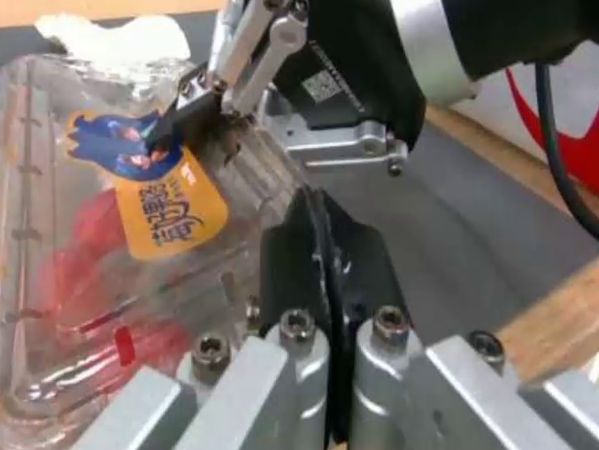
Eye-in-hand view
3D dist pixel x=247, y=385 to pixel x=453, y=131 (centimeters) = 26.4
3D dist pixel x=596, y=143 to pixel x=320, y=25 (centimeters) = 18.1
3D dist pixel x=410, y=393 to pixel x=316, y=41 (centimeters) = 8.9
